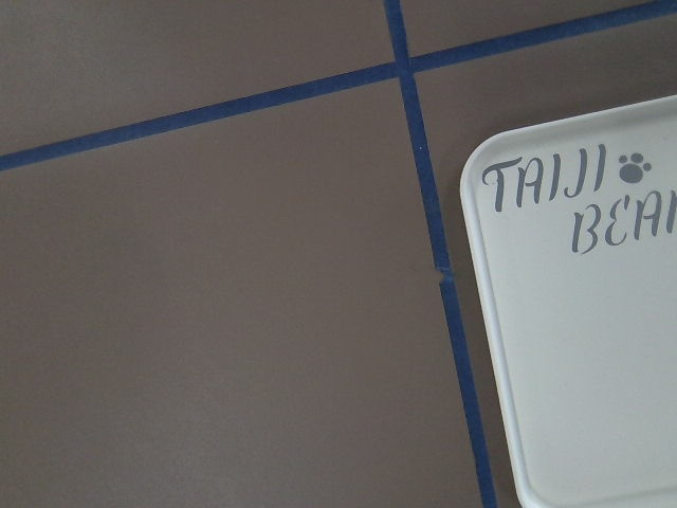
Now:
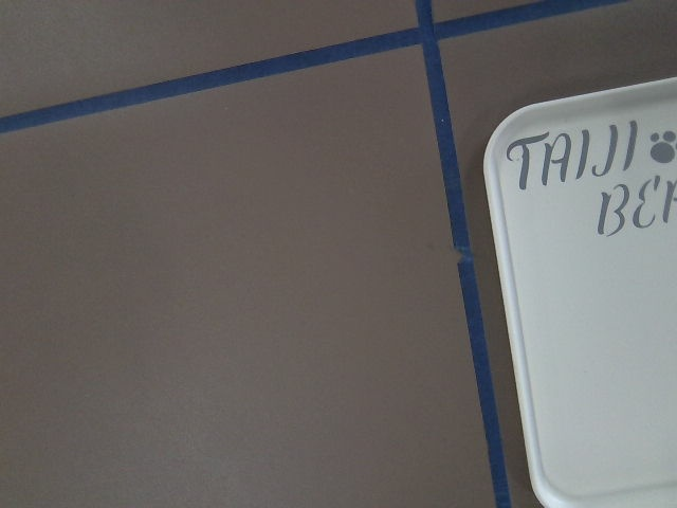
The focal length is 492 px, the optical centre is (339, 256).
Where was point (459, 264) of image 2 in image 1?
[441, 283]
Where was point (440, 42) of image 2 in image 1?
[416, 75]
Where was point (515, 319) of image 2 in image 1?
[496, 335]
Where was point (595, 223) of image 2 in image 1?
[569, 242]
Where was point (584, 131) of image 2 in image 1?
[555, 155]
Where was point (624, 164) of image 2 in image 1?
[595, 185]
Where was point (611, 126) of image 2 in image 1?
[581, 150]
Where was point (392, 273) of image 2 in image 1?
[378, 294]
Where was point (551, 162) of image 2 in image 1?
[525, 185]
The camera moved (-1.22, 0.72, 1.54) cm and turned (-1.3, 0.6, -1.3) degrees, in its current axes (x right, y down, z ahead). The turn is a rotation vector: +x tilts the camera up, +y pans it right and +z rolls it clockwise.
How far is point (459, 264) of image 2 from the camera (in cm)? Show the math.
Same point in image 1: (441, 283)
Lens distortion: small
With the camera's turn undone = (441, 283) rotated by (1.3, -0.6, 1.3) degrees = (435, 274)
Parallax in x = 435 - 459 = -24 px
Pixels from centre = 435 - 339 = 96 px
Depth = (focal length * move right - pixels from centre * move ahead) / parallax = (492 * (-1.22) - 96 * 1.54) / (-24) = (-600.24 - 147.84) / (-24) = -748.08 / (-24) = 31.2 cm
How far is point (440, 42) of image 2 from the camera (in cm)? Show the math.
Same point in image 1: (416, 75)
Lens distortion: small
With the camera's turn undone = (416, 75) rotated by (1.3, -0.6, 1.3) degrees = (416, 64)
Parallax in x = 416 - 440 = -24 px
Pixels from centre = 416 - 339 = 77 px
Depth = (focal length * move right - pixels from centre * move ahead) / parallax = (492 * (-1.22) - 77 * 1.54) / (-24) = (-600.24 - 118.58) / (-24) = -718.82 / (-24) = 30.0 cm
